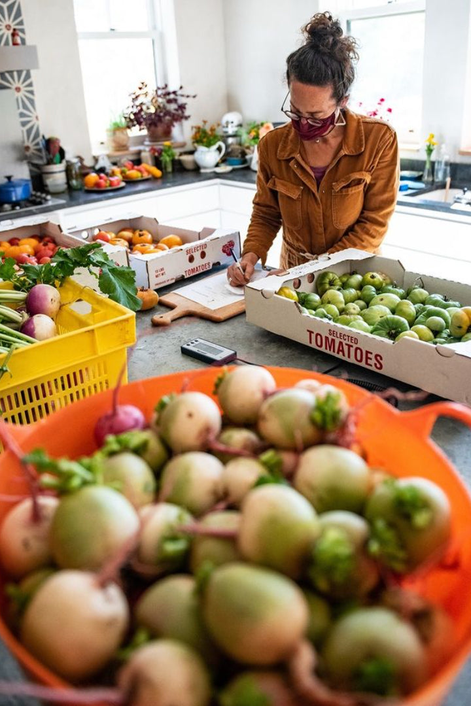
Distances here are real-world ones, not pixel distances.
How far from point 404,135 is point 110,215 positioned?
201 centimetres

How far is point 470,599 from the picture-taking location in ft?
1.99

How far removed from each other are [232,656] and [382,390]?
35.2 inches

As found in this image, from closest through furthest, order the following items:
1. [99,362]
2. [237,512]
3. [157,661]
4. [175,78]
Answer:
1. [157,661]
2. [237,512]
3. [99,362]
4. [175,78]

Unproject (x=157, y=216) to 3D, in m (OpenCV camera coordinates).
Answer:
(-0.53, -0.92, 4.11)

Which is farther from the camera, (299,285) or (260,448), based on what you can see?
(299,285)

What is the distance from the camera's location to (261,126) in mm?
4512

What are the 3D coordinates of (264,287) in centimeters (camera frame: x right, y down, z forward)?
(8, -18, 165)

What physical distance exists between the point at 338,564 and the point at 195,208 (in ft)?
13.0

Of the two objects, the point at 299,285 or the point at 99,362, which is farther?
the point at 299,285

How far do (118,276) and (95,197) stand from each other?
254cm

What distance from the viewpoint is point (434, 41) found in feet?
11.3

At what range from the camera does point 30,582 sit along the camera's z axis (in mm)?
626

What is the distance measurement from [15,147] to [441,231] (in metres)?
2.72

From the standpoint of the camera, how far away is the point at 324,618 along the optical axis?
1.89 feet

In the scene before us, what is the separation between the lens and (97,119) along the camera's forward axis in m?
4.57

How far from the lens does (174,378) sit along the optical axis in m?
0.95

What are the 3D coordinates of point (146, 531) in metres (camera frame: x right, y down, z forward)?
(-0.09, 0.19, 0.63)

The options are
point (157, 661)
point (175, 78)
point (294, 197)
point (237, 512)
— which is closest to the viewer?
point (157, 661)

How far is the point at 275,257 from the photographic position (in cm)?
410

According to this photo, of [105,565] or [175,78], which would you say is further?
[175,78]

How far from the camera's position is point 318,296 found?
69.0 inches

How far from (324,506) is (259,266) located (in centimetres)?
160
